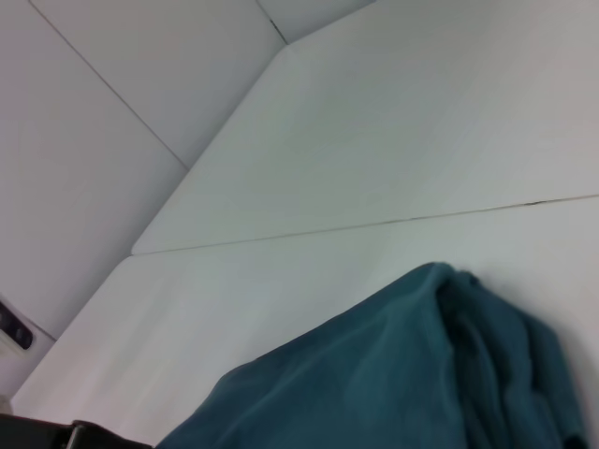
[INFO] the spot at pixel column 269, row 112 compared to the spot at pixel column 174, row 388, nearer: The spot at pixel column 174, row 388.
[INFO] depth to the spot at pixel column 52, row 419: 71 cm.
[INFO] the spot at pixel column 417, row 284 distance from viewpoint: 47 cm.
